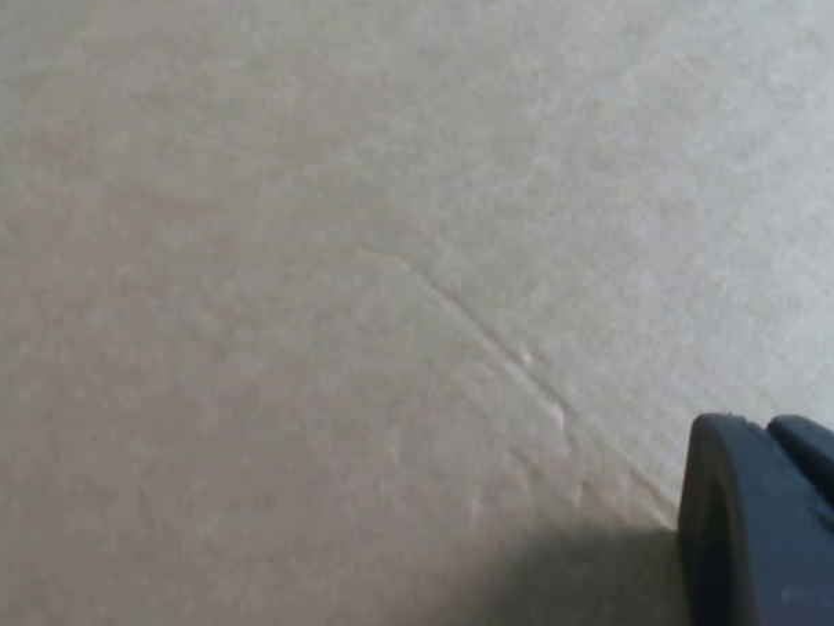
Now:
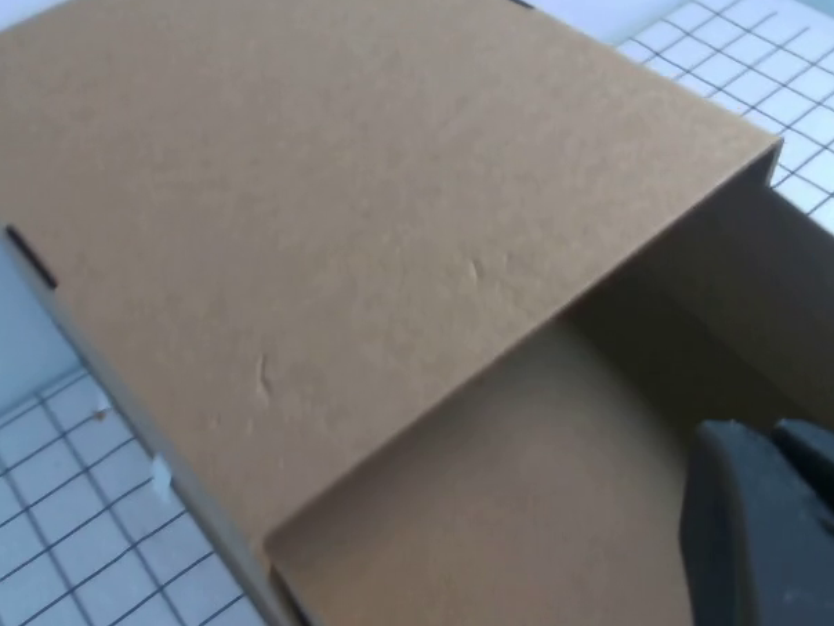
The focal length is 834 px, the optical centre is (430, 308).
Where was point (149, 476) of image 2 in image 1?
out of view
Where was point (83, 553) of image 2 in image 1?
out of view
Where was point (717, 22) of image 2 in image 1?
out of view
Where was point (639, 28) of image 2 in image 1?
out of view
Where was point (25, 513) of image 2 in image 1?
out of view
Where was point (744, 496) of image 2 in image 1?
on the gripper
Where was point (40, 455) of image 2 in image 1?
out of view
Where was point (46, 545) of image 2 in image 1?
out of view
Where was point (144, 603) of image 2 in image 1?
out of view
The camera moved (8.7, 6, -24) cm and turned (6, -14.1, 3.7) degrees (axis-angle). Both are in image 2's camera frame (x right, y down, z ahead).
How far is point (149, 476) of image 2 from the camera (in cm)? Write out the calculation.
Match in image 1: out of view, so can't triangulate
Depth ~ 60.7 cm
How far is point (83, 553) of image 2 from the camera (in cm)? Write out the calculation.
Match in image 1: out of view, so can't triangulate
Depth ~ 57.5 cm
